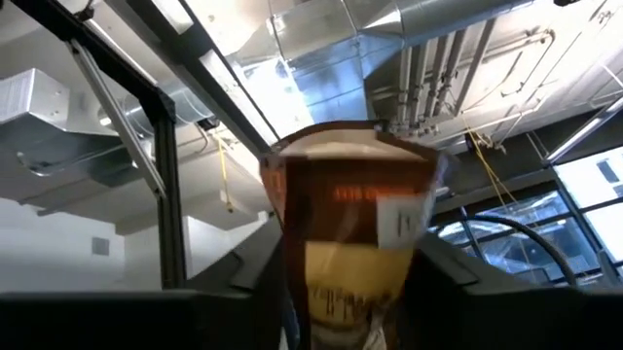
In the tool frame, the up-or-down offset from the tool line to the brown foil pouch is 32 mm up.
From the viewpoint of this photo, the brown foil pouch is 65 mm away.
